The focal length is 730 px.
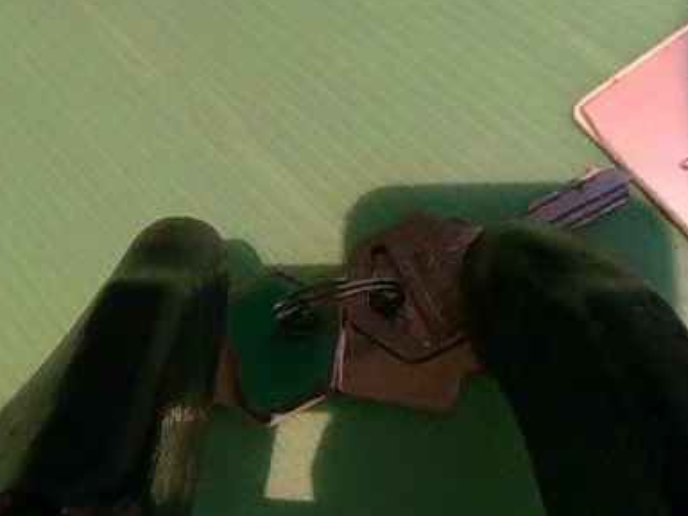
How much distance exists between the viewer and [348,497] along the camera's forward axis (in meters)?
0.103

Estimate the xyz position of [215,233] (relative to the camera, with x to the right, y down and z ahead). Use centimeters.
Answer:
(-2.0, -0.4, 11.5)

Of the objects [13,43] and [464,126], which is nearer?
[464,126]

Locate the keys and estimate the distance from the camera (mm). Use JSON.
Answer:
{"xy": [398, 309], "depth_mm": 108}

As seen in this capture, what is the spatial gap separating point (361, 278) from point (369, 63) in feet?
0.132

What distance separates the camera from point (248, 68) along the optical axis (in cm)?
13.4

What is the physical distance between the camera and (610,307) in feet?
0.251

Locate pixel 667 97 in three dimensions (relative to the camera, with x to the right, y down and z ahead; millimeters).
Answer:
(50, -25, 114)

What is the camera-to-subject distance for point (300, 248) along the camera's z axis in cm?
11.7

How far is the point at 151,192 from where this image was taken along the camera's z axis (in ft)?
0.422

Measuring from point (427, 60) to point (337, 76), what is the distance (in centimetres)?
1.6

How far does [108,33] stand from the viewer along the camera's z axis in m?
0.144

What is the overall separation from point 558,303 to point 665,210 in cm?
3.9

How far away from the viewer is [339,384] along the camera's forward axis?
0.108m

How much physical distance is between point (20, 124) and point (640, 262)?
0.115m

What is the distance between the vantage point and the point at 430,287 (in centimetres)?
11.0

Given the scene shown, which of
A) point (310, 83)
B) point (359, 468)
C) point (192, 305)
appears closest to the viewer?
point (192, 305)

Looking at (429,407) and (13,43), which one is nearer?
(429,407)
